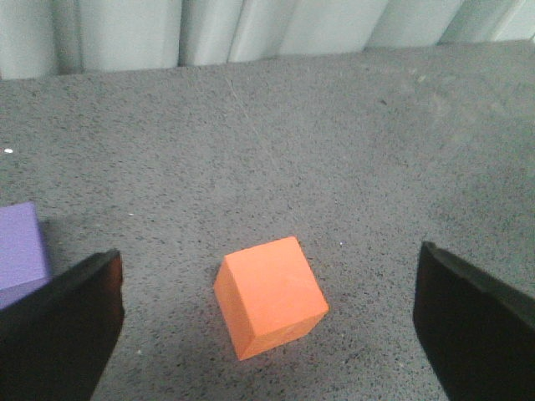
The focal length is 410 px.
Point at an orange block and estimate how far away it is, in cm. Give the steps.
Pixel: (272, 301)
Edge pixels: (249, 248), (287, 341)
Span in pixels = sqrt((287 - 249)^2 + (341 - 248)^2) = 100 px
True span: about 7.6 cm
Depth = focal length * true span / span in pixels = 410 * 7.6 / 100 = 31.2 cm
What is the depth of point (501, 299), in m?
0.072
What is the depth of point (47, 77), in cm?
44.4
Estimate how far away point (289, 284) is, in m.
0.294
